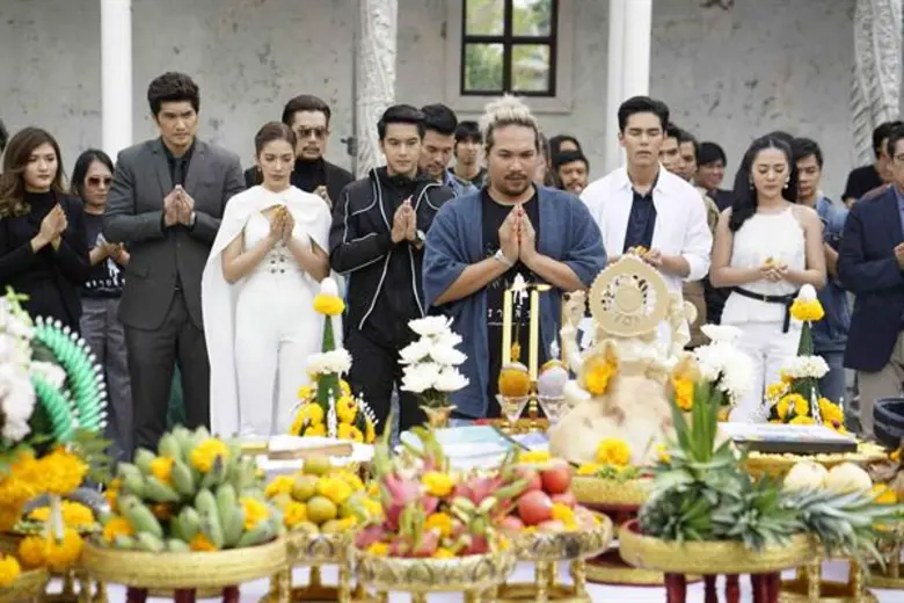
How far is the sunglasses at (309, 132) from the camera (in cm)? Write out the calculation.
Edges: (296, 133), (328, 132)
Actual size ≈ 12.7 cm
Size in the image = √((328 - 296)² + (133 - 132)²) = 32 px
Focal length ≈ 2130 px
Depth = focal length · actual size / size in the image = 2130 · 12.7 / 32 = 845.3 cm
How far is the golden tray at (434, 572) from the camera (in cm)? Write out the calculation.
Edges: (354, 570), (513, 569)
Actual size ≈ 29.9 cm
Size in the image = √((513 - 354)² + (570 - 569)²) = 159 px
Depth = focal length · actual size / size in the image = 2130 · 29.9 / 159 = 400.5 cm
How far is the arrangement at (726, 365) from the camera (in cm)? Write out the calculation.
Edges: (707, 324), (736, 404)
Actual size ≈ 20.5 cm
Size in the image = √((736 - 707)² + (404 - 324)²) = 85 px
Depth = focal length · actual size / size in the image = 2130 · 20.5 / 85 = 513.7 cm
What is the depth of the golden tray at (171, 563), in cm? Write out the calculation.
Edges: (83, 568), (287, 562)
Actual size ≈ 38.1 cm
Size in the image = √((287 - 83)² + (568 - 562)²) = 204 px
Depth = focal length · actual size / size in the image = 2130 · 38.1 / 204 = 397.8 cm
